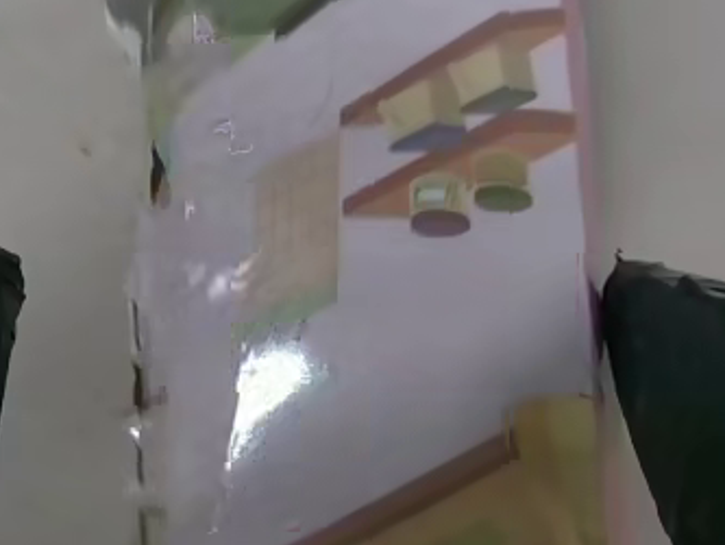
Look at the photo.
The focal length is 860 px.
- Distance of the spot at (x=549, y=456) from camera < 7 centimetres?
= no
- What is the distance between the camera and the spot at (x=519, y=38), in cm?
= 10.8
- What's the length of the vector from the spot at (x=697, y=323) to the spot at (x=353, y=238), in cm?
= 3.4
